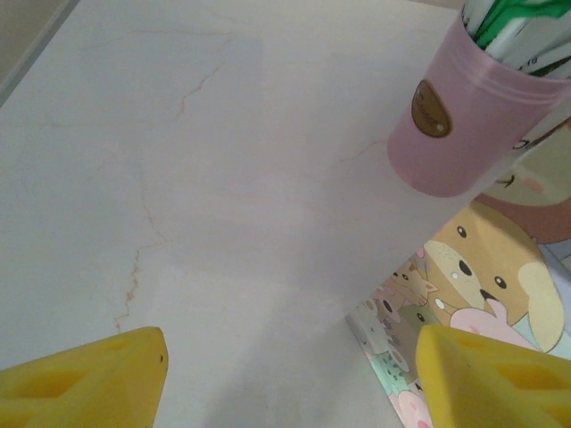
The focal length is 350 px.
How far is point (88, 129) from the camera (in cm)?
36.4
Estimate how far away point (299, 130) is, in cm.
39.2
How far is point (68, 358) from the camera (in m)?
0.073
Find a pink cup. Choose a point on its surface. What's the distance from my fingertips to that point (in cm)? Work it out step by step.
Where the fingertips would meet: at (291, 343), depth ~ 9.4 cm
Pink cup: at (476, 106), depth ~ 26.7 cm
Forward = object depth - fingertip depth = 26.7 - 9.4 = 17.3 cm
Right of the fingertips ~ 14.5 cm
Down from the fingertips ~ -11.7 cm
Straight-line distance = sqrt(forward**2 + right**2 + down**2) = sqrt(17.3**2 + 14.5**2 + (-11.7)**2) = 25.4 cm
